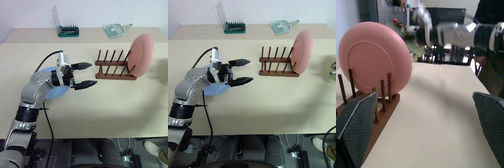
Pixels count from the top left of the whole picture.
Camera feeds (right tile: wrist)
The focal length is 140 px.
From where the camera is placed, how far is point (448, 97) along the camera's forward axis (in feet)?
1.36

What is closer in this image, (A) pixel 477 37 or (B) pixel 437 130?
(B) pixel 437 130

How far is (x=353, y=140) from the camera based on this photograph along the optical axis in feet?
0.20

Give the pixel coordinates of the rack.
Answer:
[339,108]

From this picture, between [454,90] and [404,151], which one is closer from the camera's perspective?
[404,151]

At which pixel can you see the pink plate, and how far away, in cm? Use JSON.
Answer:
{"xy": [374, 59], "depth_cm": 31.2}

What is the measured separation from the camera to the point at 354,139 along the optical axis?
0.06 meters

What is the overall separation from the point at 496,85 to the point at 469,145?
701 millimetres

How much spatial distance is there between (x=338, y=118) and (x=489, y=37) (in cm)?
36.4

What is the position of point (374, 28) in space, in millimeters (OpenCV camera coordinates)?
(-96, -118, 287)

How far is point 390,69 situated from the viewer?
1.034 feet

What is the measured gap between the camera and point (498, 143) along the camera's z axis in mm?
74

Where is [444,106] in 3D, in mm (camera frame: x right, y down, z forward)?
(65, 61, 370)

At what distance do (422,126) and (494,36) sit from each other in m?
0.26

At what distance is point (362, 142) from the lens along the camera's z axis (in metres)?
0.07

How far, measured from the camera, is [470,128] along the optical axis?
11.85 inches

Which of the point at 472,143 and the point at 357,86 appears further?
the point at 357,86

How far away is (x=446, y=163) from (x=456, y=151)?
0.03 m

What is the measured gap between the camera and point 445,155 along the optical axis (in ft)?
0.78
